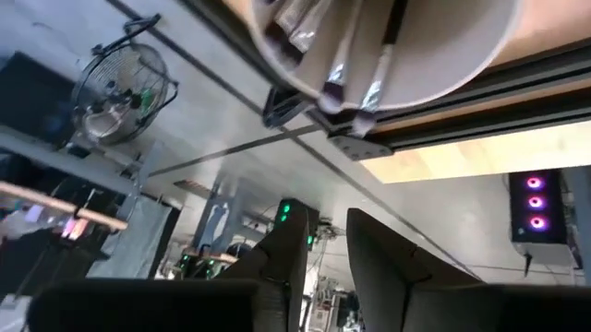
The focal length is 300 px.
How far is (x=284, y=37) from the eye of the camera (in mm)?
120

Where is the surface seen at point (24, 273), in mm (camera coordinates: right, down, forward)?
(-2577, 984, 2787)

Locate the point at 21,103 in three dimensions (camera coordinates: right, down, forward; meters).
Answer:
(-1.803, -0.426, 1.929)

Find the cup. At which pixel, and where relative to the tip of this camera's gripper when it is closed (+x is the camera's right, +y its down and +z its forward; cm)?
(463, 55), offset (5.0, -6.0, -0.2)

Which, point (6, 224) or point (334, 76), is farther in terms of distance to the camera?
point (6, 224)

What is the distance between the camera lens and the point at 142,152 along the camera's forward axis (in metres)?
2.907

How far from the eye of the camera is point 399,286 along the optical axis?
0.062m

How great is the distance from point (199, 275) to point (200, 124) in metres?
1.634

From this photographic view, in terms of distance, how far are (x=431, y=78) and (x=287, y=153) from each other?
7.474 ft

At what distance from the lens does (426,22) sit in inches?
4.74

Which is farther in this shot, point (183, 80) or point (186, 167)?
point (186, 167)

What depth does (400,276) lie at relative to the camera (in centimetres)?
6.2

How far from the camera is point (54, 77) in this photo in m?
2.055

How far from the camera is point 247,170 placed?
2.919 metres

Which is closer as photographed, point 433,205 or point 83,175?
point 83,175

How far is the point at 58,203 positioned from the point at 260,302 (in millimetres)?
2725

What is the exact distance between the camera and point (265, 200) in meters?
3.650

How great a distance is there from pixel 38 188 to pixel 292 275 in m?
2.801
